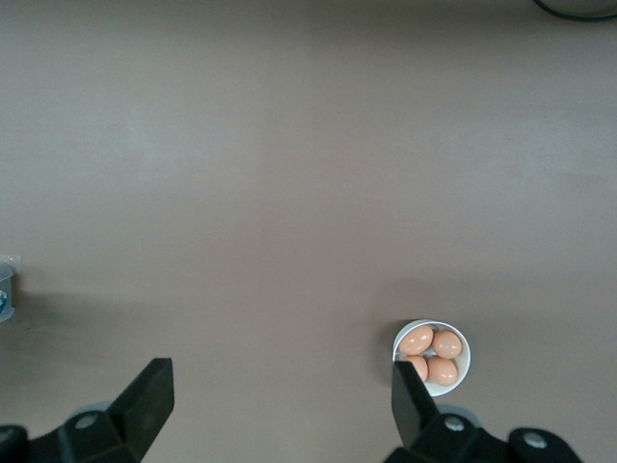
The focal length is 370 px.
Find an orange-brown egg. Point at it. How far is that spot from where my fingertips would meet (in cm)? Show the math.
Where the fingertips would meet: pixel (286, 368), depth ≈ 16.4 cm
Orange-brown egg: pixel (446, 342), depth ≈ 57.1 cm
Forward = object depth − fingertip depth = 57.1 − 16.4 = 40.7 cm
Right of the fingertips ≈ 22.0 cm
Down from the fingertips ≈ 10.9 cm
Total distance = √(forward² + right² + down²) = √(40.7² + 22.0² + 10.9²) = 47.5 cm
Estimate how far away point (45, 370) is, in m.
0.602
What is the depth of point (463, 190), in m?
0.582
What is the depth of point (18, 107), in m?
0.558
